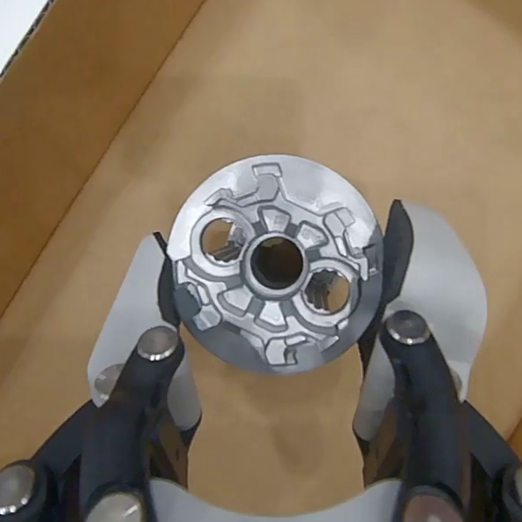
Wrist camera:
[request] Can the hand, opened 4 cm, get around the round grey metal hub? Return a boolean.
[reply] false
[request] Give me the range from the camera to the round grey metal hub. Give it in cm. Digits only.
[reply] 10.7
